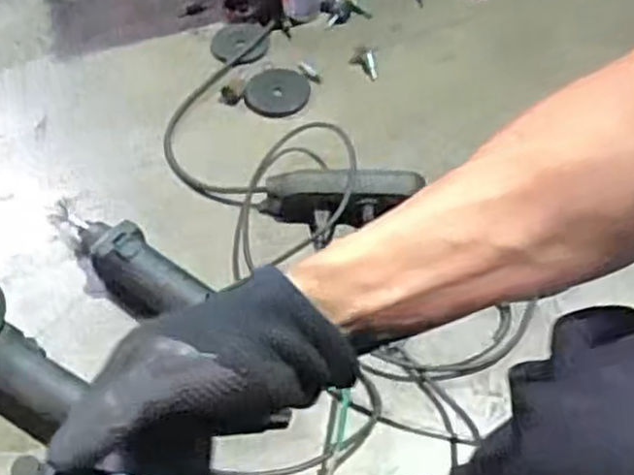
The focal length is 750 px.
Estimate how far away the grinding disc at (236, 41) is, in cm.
115.4
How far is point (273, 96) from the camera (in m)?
1.080
